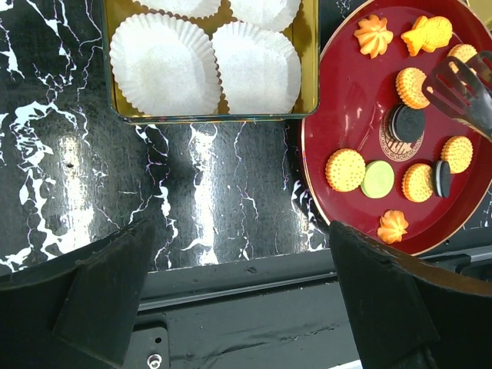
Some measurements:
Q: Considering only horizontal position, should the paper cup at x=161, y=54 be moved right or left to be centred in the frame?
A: Right
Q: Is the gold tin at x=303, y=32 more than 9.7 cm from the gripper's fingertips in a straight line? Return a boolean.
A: True
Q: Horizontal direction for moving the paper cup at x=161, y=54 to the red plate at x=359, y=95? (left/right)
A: Right
